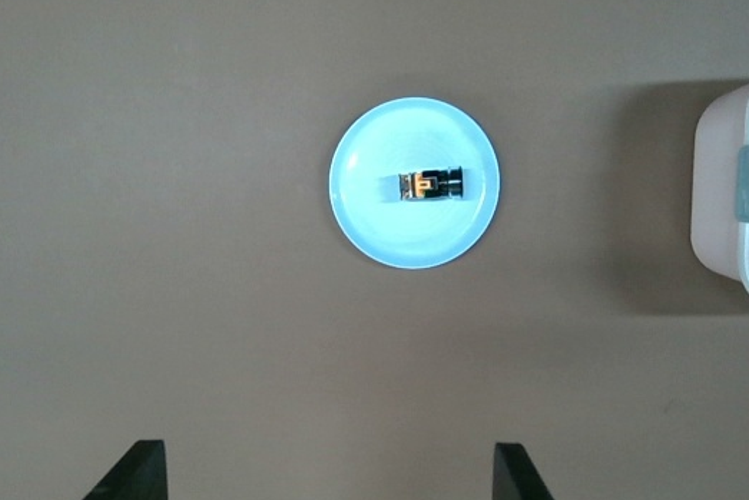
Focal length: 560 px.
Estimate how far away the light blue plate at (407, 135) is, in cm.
60.9
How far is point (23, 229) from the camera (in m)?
0.65
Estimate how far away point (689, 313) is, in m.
0.62
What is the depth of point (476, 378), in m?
0.65
